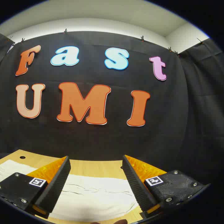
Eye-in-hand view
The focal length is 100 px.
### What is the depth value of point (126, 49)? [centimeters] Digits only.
67.5

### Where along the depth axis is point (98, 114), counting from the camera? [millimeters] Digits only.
666

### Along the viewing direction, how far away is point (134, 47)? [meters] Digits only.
0.687

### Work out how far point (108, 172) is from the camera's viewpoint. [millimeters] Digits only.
567

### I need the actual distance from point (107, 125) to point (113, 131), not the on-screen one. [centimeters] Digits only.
7.4

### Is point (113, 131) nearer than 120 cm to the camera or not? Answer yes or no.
yes

